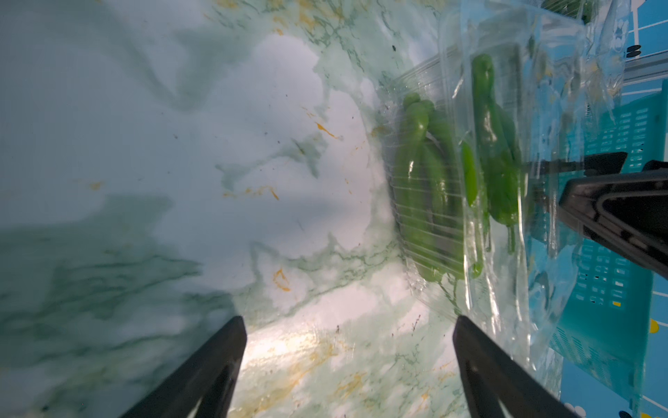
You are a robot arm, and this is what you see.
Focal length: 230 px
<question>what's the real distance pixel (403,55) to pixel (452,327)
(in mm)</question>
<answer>212 mm.</answer>
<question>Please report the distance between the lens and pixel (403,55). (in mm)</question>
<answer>152 mm.</answer>
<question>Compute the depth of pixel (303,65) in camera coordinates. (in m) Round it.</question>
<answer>0.11 m.</answer>
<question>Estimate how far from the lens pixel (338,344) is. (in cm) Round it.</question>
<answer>13 cm.</answer>
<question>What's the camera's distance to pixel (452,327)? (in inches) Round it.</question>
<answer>8 in.</answer>
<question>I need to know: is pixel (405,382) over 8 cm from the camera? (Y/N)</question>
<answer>Y.</answer>
